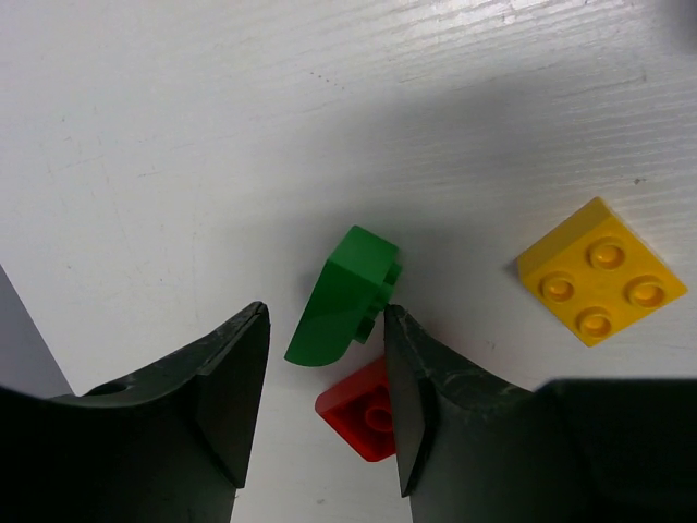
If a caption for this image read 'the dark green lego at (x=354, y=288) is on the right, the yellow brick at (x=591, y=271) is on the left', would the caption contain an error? yes
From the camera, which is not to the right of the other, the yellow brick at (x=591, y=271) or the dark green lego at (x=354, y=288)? the dark green lego
